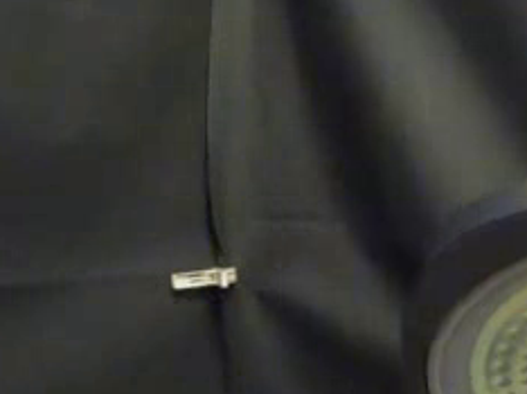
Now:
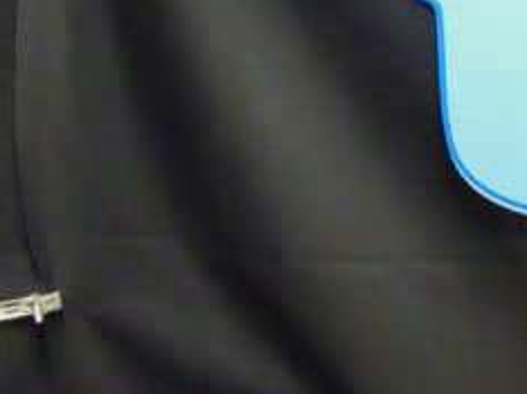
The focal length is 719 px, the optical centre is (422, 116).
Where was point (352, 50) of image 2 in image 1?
[498, 64]
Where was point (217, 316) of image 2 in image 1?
[377, 286]
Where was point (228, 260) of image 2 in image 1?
[391, 236]
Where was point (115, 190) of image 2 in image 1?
[292, 179]
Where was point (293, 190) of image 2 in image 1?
[452, 176]
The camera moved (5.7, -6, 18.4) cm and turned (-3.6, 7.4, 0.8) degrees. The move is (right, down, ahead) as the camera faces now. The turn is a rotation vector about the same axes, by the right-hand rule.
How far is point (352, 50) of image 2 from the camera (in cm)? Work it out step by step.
Match in image 1: (498, 64)
Lens distortion: too large to triangulate
Depth ≈ 76.9 cm
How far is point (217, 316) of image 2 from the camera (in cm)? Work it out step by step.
Match in image 1: (377, 286)
Lens distortion: too large to triangulate
Depth ≈ 81.7 cm
